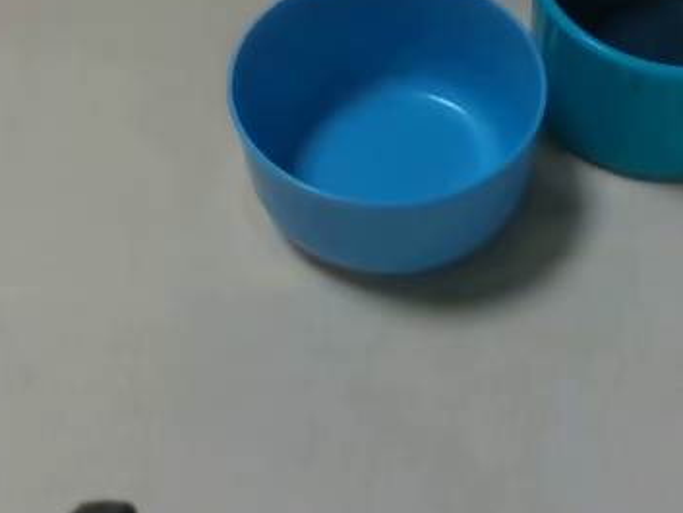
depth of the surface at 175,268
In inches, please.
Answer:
17.1
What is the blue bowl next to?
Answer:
A teal round container.
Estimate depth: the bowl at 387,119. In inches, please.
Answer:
18.5
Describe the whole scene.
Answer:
A round blue bowl with nothing in it sits on a plain light grey surface, casting a soft shadow. Beside it, cut off by the top right corner, is a teal round container. A small dark shape just shows at the bottom left edge.
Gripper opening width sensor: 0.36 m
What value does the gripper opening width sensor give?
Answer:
The gripper opening width sensor reads 0.36 m.
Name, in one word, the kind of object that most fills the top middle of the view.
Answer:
Bowl
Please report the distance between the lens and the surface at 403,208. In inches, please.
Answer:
14.9
